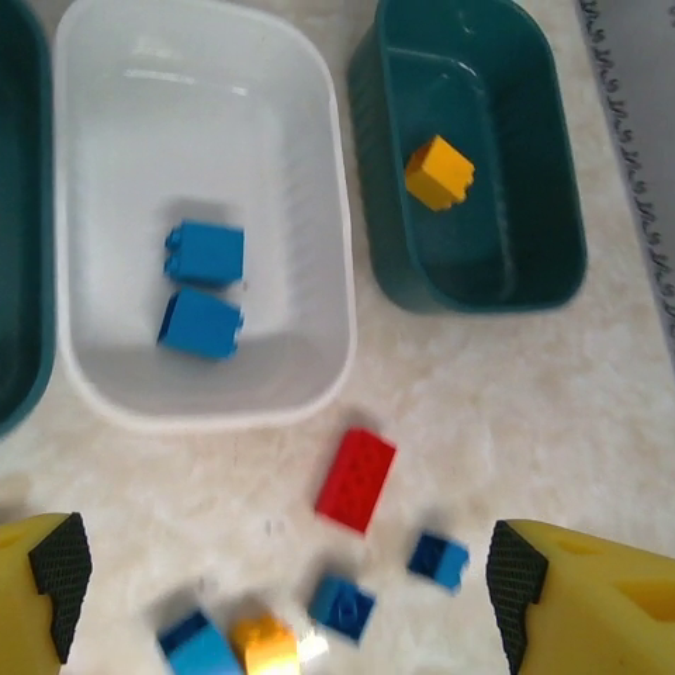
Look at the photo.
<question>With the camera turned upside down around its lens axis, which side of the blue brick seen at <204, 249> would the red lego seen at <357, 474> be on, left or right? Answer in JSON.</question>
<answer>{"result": "left"}</answer>
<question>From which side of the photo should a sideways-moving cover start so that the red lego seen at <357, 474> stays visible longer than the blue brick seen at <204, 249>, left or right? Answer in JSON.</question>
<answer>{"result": "left"}</answer>
